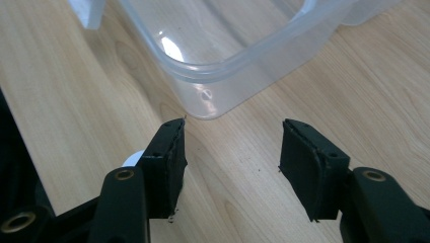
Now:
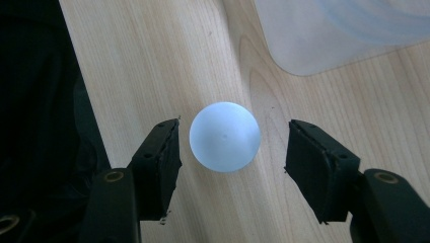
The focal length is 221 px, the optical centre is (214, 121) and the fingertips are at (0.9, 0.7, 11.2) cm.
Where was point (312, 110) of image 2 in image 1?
[230, 142]
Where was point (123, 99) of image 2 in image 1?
[73, 178]
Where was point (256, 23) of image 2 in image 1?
[169, 92]
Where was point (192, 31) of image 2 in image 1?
[122, 110]
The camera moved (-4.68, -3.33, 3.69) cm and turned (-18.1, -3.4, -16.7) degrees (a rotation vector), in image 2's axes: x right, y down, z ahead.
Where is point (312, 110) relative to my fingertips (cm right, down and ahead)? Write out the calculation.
In image 1: (230, 142)
Lens distortion: small
With the camera's turn undone = (230, 142) rotated by (18.1, 3.4, 16.7) degrees = (247, 78)
Disparity in x = 247 - 312 = -65 px
Pixels from centre = 247 - 214 = 33 px
Depth = (focal length * move right - pixels from centre * move ahead) / disparity = (221 * (-4.68) - 33 * 3.69) / (-65) = (-1034.28 - 121.77) / (-65) = -1156.05 / (-65) = 17.8 cm
Right of the camera = (x - centre x) * depth / focal length = (312 - 214) * 17.8 / 221 = 7.9 cm
Down from the camera = (y - centre y) * depth / focal length = (110 - 121) * 17.8 / 221 = -0.9 cm
Offset = (right, down, depth) - fingertips = (7.9, -0.9, 17.8) - (0.9, 0.7, 11.2) = (7.0, -1.6, 6.6) cm
Would the fingertips close on that exact spot? no
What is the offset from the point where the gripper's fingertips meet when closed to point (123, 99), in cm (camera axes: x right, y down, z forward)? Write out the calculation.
In image 1: (73, 178)
Lens distortion: small
With the camera's turn undone = (73, 178) rotated by (18.1, 3.4, 16.7) degrees = (91, 68)
Disparity in x = 91 - 123 = -32 px
Pixels from centre = 91 - 214 = -123 px
Depth = (focal length * move right - pixels from centre * move ahead) / disparity = (221 * (-4.68) - (-123) * 3.69) / (-32) = (-1034.28 - (-453.87)) / (-32) = -580.41 / (-32) = 18.1 cm
Right of the camera = (x - centre x) * depth / focal length = (123 - 214) * 18.1 / 221 = -7.5 cm
Down from the camera = (y - centre y) * depth / focal length = (99 - 121) * 18.1 / 221 = -1.8 cm
Offset = (right, down, depth) - fingertips = (-7.5, -1.8, 18.1) - (0.9, 0.7, 11.2) = (-8.4, -2.5, 6.9) cm
Would the fingertips close on that exact spot? no
